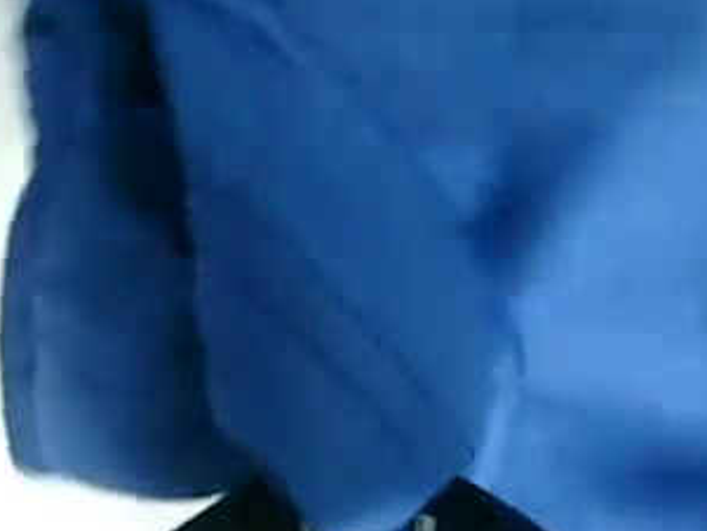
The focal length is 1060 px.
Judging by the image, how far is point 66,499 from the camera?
184 millimetres

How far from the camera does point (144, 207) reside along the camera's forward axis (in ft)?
0.455

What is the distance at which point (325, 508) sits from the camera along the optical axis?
0.125m

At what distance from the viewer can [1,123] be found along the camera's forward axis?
0.523 feet

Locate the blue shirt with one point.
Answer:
[635,170]
